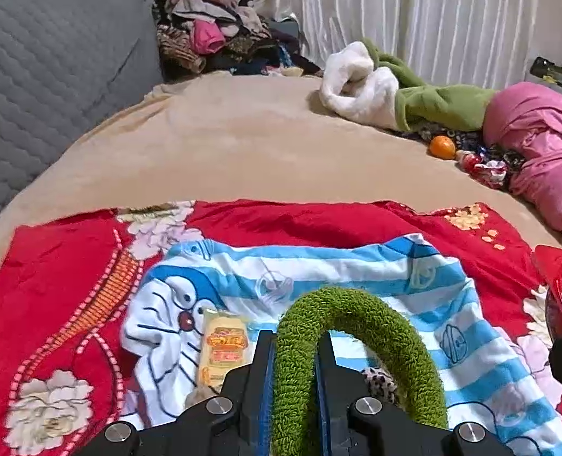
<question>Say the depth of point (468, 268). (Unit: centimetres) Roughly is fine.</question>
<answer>~35 centimetres</answer>
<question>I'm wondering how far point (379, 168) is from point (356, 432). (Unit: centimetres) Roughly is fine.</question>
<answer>~63 centimetres</answer>
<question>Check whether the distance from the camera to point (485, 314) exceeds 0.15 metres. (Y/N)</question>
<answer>Y</answer>
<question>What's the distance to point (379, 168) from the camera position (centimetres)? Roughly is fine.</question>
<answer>~65 centimetres</answer>
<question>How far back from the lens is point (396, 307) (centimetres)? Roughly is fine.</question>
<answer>~33 centimetres</answer>
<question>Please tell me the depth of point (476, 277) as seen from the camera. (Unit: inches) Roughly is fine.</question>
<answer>~14 inches</answer>
